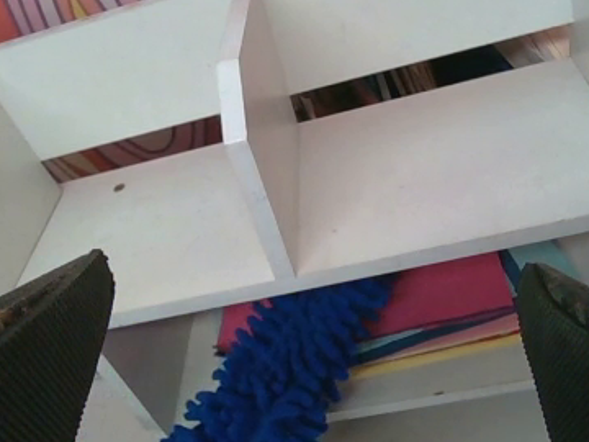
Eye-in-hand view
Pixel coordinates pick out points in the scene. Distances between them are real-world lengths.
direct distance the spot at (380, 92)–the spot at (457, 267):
7.6 inches.
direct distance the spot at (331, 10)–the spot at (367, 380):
9.4 inches.
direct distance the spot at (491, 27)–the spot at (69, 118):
11.1 inches.
